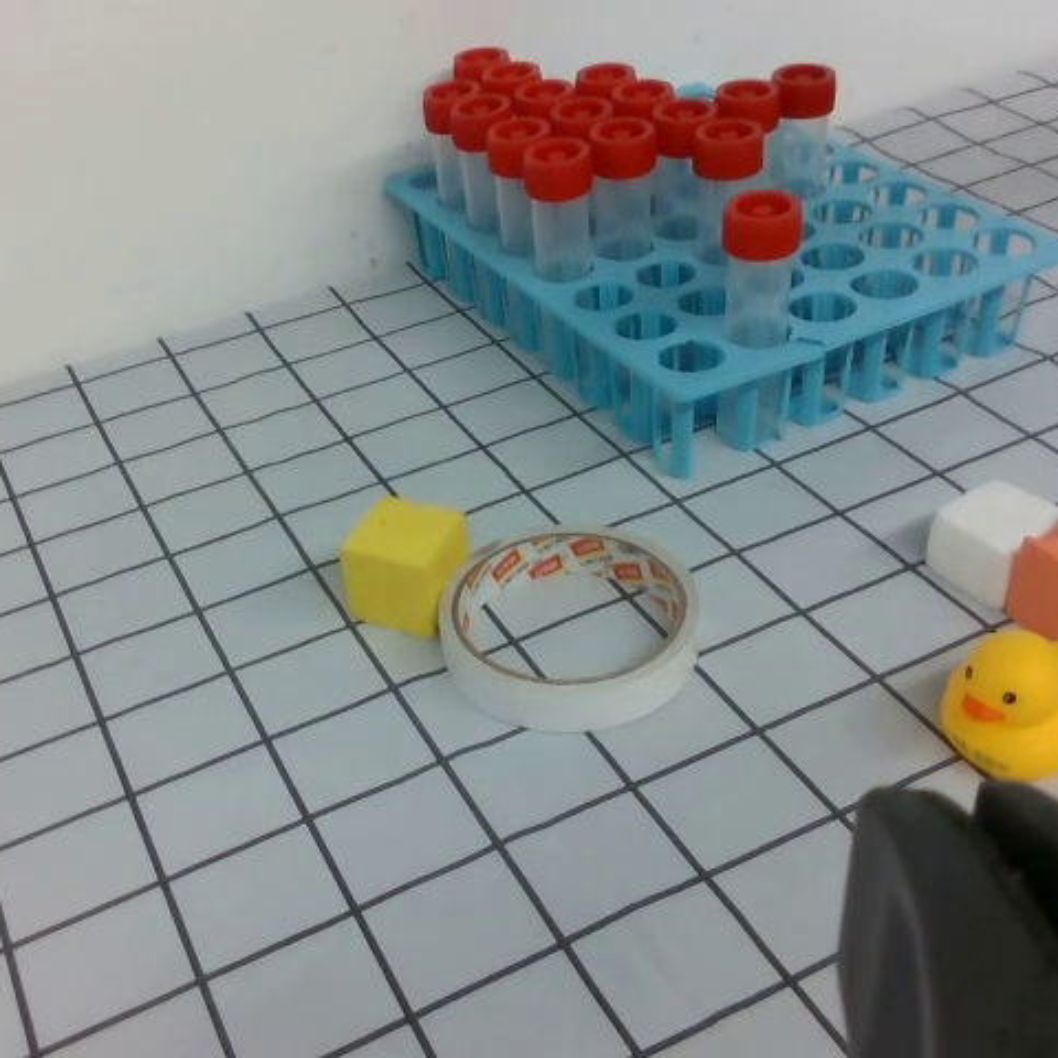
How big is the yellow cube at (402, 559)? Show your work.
Real size ≈ 4.7 cm
Edges: (385, 624), (417, 503)
Apparent size = √((417 - 385)² + (624 - 503)²) = 125 px
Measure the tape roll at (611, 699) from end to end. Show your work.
Real size ≈ 8.8 cm
Edges: (439, 629), (693, 629)
Apparent size = 693 - 439 = 254 px
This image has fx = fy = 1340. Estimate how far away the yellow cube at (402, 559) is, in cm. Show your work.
Distance from the camera = focal length × real size / apparent size = 1340 × 4.7 / 125 = 50.4 cm
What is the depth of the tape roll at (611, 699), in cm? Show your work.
Distance from the camera = focal length × real size / apparent size = 1340 × 8.8 / 254 = 46.4 cm
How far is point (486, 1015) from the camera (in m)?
0.366
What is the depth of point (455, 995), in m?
0.372
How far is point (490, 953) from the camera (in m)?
0.382
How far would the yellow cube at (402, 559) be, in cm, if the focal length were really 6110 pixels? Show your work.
Distance from the camera = focal length × real size / apparent size = 6110 × 4.7 / 125 = 229.7 cm
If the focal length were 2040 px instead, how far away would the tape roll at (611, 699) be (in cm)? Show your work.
Distance from the camera = focal length × real size / apparent size = 2040 × 8.8 / 254 = 70.7 cm
